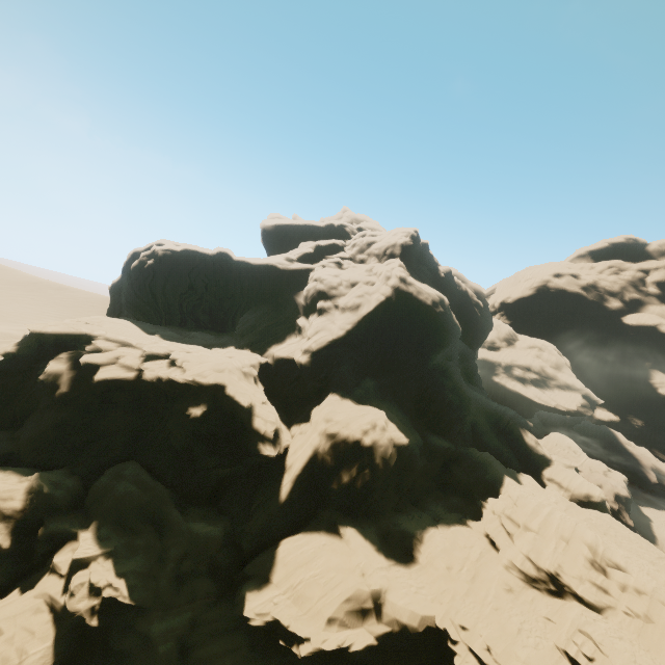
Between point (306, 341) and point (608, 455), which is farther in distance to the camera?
point (608, 455)

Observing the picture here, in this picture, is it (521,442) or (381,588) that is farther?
(521,442)

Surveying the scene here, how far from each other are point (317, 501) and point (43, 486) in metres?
19.5

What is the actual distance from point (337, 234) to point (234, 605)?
179ft

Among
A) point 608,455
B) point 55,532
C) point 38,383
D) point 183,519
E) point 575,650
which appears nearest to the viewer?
point 575,650

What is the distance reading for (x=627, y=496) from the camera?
55.7 m

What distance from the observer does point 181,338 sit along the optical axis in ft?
131

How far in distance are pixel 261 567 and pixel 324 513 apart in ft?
19.3

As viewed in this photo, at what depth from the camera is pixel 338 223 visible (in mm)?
62594

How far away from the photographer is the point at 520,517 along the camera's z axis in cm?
2617

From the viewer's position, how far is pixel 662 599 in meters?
20.9

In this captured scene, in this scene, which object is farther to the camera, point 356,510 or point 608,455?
point 608,455

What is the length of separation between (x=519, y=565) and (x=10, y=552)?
33.2m

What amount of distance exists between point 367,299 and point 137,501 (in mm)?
30346

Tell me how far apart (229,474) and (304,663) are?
17.1m

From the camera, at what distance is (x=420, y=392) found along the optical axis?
41500 mm

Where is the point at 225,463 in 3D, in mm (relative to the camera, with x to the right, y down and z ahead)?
(-8724, 10766, 27234)

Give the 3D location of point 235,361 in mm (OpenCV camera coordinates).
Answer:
(-9199, 2706, 31484)

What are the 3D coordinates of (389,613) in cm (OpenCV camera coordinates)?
(347, 1722, 2038)

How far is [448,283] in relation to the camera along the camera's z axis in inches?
2413

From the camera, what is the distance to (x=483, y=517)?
90.0 feet

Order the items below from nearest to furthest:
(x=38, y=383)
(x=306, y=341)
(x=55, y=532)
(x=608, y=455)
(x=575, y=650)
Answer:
(x=575, y=650), (x=55, y=532), (x=38, y=383), (x=306, y=341), (x=608, y=455)

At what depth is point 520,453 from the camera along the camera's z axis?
153 feet
